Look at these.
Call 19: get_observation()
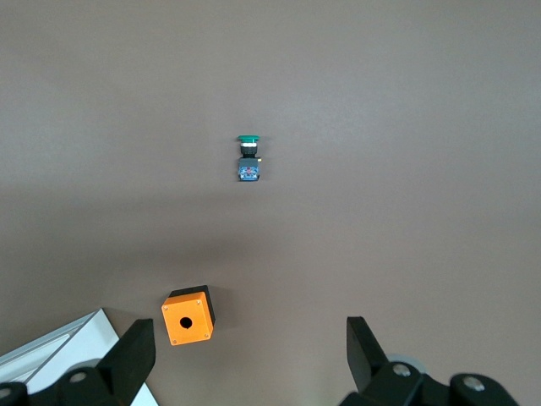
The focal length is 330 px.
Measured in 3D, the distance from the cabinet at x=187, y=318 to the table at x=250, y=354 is 16.4 centimetres.
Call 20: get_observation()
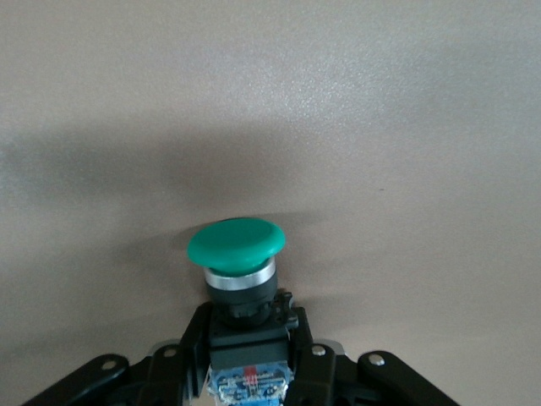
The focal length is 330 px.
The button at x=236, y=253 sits 12.5 centimetres from the camera.
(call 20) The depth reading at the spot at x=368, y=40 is 13.5 centimetres.
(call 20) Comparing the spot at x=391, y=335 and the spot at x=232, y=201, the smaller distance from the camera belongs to the spot at x=232, y=201.
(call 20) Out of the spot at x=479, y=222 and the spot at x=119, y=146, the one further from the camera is the spot at x=479, y=222.
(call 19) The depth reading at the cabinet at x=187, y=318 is 58.3 centimetres.
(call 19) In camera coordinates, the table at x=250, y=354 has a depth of 65.7 centimetres.
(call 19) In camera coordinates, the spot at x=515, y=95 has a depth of 57.7 centimetres.
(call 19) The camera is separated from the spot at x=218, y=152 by 58.9 centimetres.
